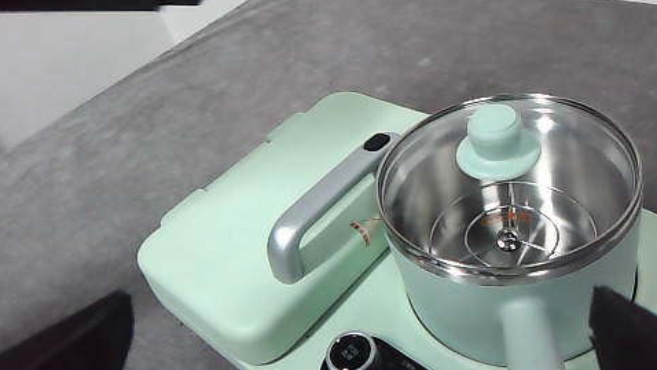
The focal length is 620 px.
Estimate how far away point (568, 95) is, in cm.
65.0
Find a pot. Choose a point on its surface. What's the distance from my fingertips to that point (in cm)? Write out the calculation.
Where the fingertips would meet: at (365, 309), depth ≈ 12.3 cm
Pot: at (509, 196), depth ≈ 39.5 cm
Ahead = object depth - fingertip depth = 39.5 - 12.3 = 27.2 cm
Right of the fingertips ≈ 9.4 cm
Down from the fingertips ≈ -0.7 cm
Distance = √(ahead² + right² + down²) = √(27.2² + 9.4² + (-0.7)²) = 28.8 cm
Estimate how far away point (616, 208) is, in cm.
36.2
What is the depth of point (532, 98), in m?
0.411
